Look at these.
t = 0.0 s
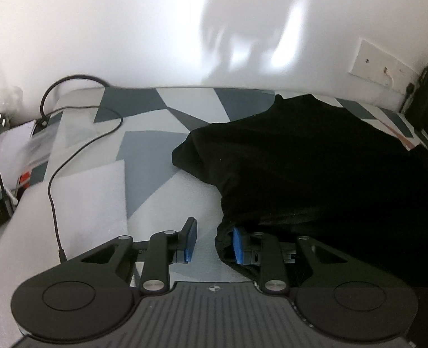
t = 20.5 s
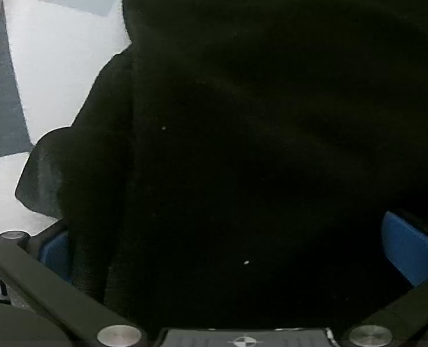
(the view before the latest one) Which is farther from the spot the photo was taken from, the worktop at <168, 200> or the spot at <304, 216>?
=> the worktop at <168, 200>
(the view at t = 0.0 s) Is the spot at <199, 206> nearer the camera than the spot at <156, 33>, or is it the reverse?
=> the spot at <199, 206>
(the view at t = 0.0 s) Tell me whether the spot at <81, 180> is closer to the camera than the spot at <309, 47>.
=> yep
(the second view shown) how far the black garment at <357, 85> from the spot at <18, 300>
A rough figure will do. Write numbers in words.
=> one hundred forty-nine millimetres
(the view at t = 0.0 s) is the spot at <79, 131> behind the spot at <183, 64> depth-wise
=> nope
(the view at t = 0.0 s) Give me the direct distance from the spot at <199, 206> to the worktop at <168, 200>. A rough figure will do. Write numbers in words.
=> twenty-nine millimetres
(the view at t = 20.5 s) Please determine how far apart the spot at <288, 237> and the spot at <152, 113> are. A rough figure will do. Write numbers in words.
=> sixty-six millimetres
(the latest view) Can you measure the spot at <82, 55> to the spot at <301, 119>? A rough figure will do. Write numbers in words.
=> one hundred five millimetres
